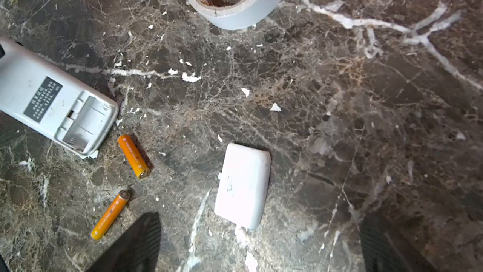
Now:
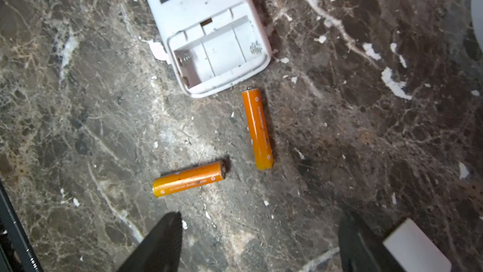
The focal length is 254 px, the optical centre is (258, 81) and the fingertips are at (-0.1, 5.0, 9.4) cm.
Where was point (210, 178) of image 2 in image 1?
[118, 205]
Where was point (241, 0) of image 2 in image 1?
[81, 90]
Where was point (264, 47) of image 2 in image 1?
[109, 103]
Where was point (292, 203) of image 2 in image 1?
[170, 187]
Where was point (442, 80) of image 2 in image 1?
[210, 56]
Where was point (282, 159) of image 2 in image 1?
[155, 164]
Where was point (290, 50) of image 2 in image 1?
[138, 102]
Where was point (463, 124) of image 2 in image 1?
[232, 67]
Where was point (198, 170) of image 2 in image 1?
[111, 205]
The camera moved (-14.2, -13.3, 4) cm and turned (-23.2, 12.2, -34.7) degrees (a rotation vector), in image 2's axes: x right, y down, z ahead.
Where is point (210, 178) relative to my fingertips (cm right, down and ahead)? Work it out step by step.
In image 1: (118, 205)
Lens distortion: small
With the camera's turn undone = (118, 205) rotated by (23.2, -12.2, 34.7) degrees = (25, -18)
Disparity in y = -18 - 178 = -196 px
Pixels from centre = -18 - 81 = -99 px
Depth = (focal length * move down - pixels from centre * move ahead) / disparity = (254 * (-13.3) - (-99) * 4) / (-196) = (-3378.2 - (-396)) / (-196) = -2982.2 / (-196) = 15.2 cm
Right of the camera ~ -2.9 cm
Down from the camera ~ 5.4 cm
Offset = (right, down, depth) - fingertips = (-2.9, 5.4, 15.2) - (-0.1, 5.0, 9.4) = (-2.8, 0.4, 5.8) cm
Would the fingertips close on that exact spot? no
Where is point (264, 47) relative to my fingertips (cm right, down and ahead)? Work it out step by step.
In image 1: (109, 103)
Lens distortion: small
With the camera's turn undone = (109, 103) rotated by (23.2, -12.2, 34.7) degrees = (54, -145)
Disparity in x = 54 - 264 = -210 px
Pixels from centre = 54 - 258 = -204 px
Depth = (focal length * move right - pixels from centre * move ahead) / disparity = (254 * (-14.2) - (-204) * 4) / (-210) = (-3606.8 - (-816)) / (-210) = -2790.8 / (-210) = 13.3 cm
Right of the camera = (x - centre x) * depth / focal length = (264 - 258) * 13.3 / 254 = 0.3 cm
Down from the camera = (y - centre y) * depth / focal length = (47 - 81) * 13.3 / 254 = -1.8 cm
Offset = (right, down, depth) - fingertips = (0.3, -1.8, 13.3) - (-0.1, 5.0, 9.4) = (0.4, -6.8, 3.9) cm
Would the fingertips close on that exact spot? no
